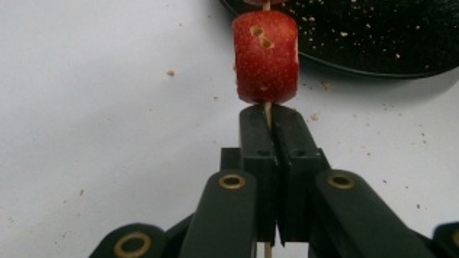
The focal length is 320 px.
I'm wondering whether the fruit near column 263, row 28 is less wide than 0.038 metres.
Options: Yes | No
Yes

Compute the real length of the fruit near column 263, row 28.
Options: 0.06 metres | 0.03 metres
0.03 metres

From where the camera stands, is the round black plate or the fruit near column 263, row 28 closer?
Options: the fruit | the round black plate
the fruit

